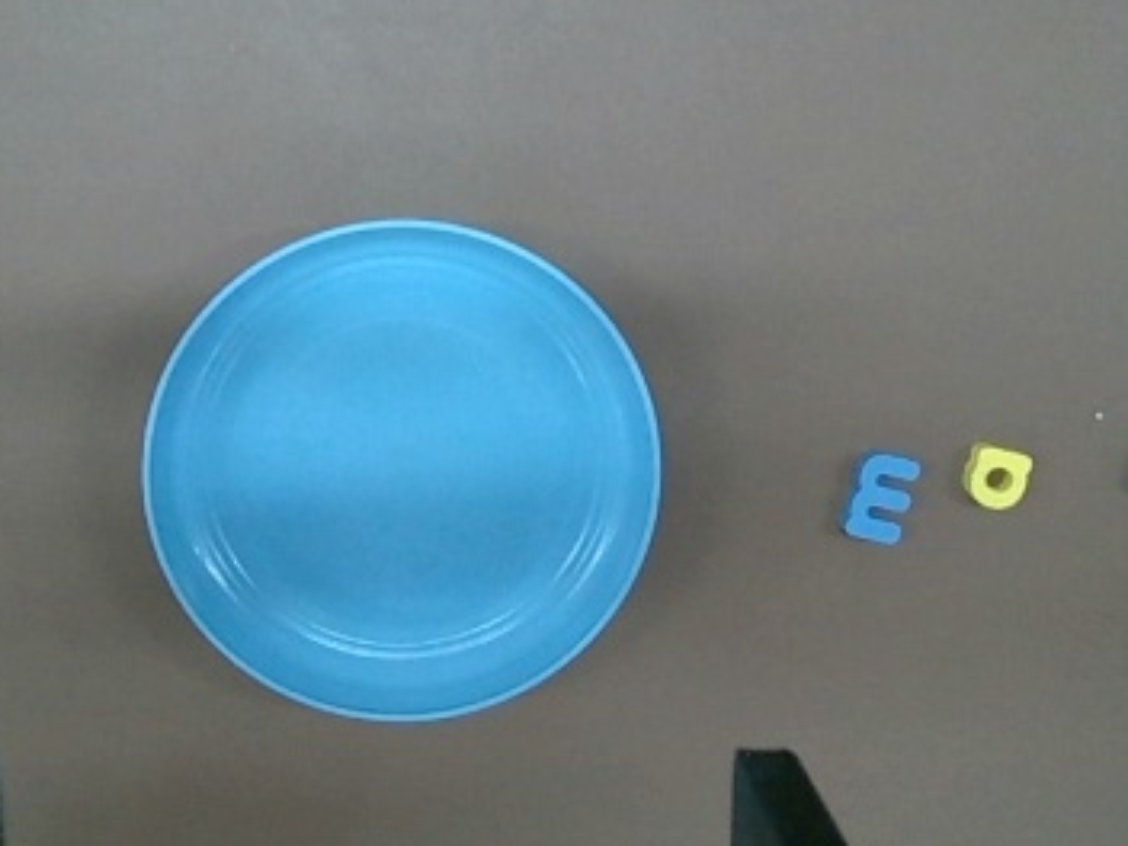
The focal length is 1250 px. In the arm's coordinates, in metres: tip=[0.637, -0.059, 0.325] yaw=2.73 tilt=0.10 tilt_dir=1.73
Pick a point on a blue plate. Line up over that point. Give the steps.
Blue plate: pixel (398, 469)
Spot straight below the gripper: (379, 329)
Error right in the image ≈ 0.006 m
Error up in the image ≈ -0.056 m
Image right, in the arm's axes = (cos(yaw), sin(yaw)) = (cos(2.73), sin(2.73)) = (-0.916, 0.400)
Image up, in the arm's axes = (-sin(yaw), cos(yaw)) = (-0.400, -0.916)
Move = error right × image right + error up × image up = 0.006 × (-0.916, 0.400) + (-0.056) × (-0.400, -0.916) = (0.017, 0.054) m
Target = tip + move = (0.637, -0.059) + (0.017, 0.054) = (0.654, -0.005) m
Length of the move = √(0.017² + 0.054²) = 0.057 m
Already lined up (within 0.02 m)? 0.057 ≥ 0.02, so no
